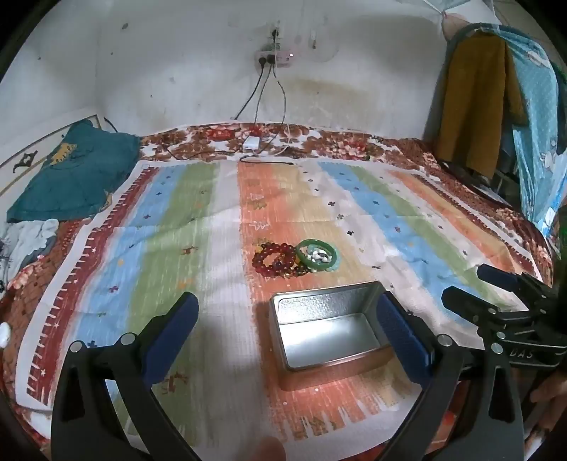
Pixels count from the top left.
Which is the far one, the point at (275, 165) or the point at (366, 268)?
Answer:
the point at (275, 165)
Can you tell me whether the point at (349, 75) or the point at (382, 297) is closer to the camera?
Answer:
the point at (382, 297)
Which of the point at (136, 266) and the point at (428, 146) is the camera farther from?
Answer:
the point at (428, 146)
How far is the point at (397, 283) from where the picture was taken?
Answer:
~34.2 cm
Can you measure the point at (136, 266) to the point at (382, 297)?
Answer:
~37.5 cm
